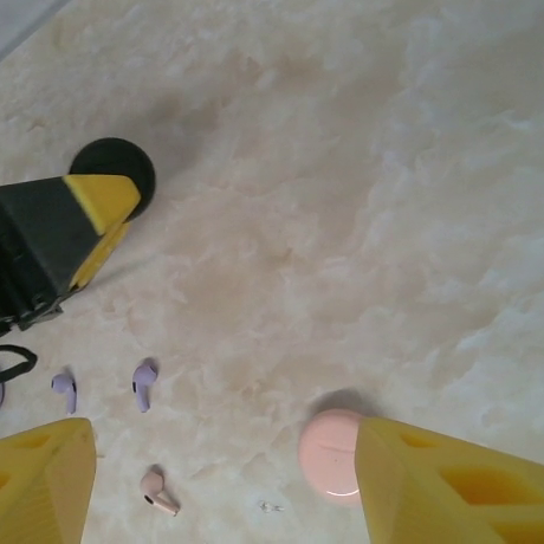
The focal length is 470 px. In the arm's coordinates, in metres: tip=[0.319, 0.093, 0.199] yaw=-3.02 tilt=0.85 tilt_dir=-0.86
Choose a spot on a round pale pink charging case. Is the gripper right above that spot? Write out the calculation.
Round pale pink charging case: at (329, 438)
Where the gripper would land: (409, 395)
Gap right in the picture: about -0.041 m
Gap up in the picture: about -0.023 m
Picture right, in the arm's axes = (cos(yaw), sin(yaw)) = (cos(-3.02), sin(-3.02)) = (-0.993, -0.121)
Picture up, in the arm's axes = (-sin(yaw), cos(yaw)) = (0.121, -0.993)
Move = gap right * picture right + gap up * picture up = -0.041 * (-0.993, -0.121) + (-0.023) * (0.121, -0.993) = (0.038, 0.028) m
New position = tip + move = (0.319, 0.093) + (0.038, 0.028) = (0.357, 0.121) m
Distance to move = sqrt(0.038^2 + 0.028^2) = 0.047 m
Lined up (within 0.02 m)? 0.047 >= 0.02, so no
